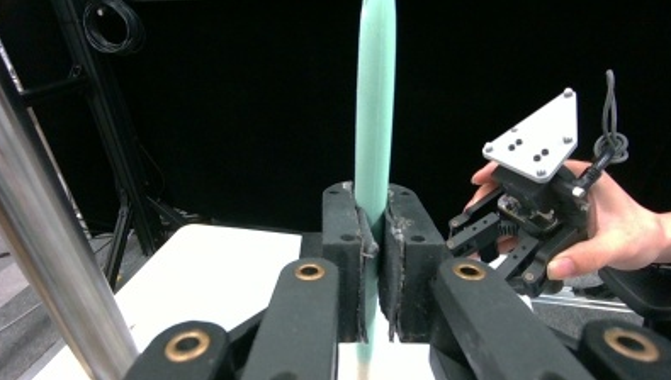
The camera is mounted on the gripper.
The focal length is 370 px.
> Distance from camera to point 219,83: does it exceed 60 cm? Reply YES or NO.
YES
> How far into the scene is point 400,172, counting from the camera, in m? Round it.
Approximately 1.21 m.
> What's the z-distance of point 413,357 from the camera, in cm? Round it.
Depth: 42 cm.
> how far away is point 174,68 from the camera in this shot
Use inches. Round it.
Point 174,68 sits about 48 in away.
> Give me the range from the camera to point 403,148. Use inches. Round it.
Roughly 46 in from the viewpoint.
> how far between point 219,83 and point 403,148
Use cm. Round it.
roughly 64 cm
